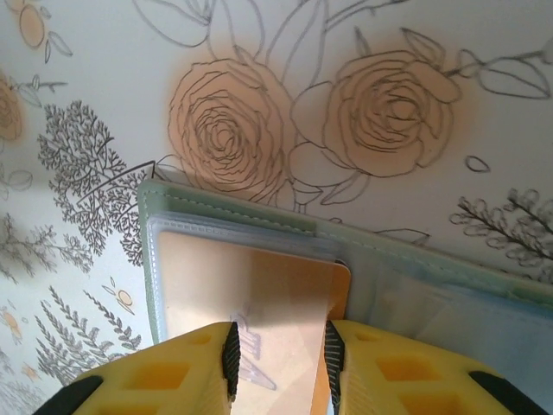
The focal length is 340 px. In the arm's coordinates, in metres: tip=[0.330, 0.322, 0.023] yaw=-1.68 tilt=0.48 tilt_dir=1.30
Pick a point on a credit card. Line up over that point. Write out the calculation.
Credit card: at (259, 285)
Going straight down, the gripper lands at: (288, 329)
Error right in the picture ≈ -0.008 m
Error up in the picture ≈ 0.012 m
Picture right, in the arm's axes = (cos(yaw), sin(yaw)) = (cos(-1.68), sin(-1.68)) = (-0.109, -0.994)
Picture up, in the arm's axes = (-sin(yaw), cos(yaw)) = (0.994, -0.109)
Move = error right × picture right + error up × picture up = -0.008 × (-0.109, -0.994) + 0.012 × (0.994, -0.109) = (0.013, 0.007) m
Target = tip + move = (0.330, 0.322) + (0.013, 0.007) = (0.343, 0.329) m
Length of the move = √(0.013² + 0.007²) = 0.015 m
Already lined up (within 0.02 m)? 0.015 < 0.02, so yes
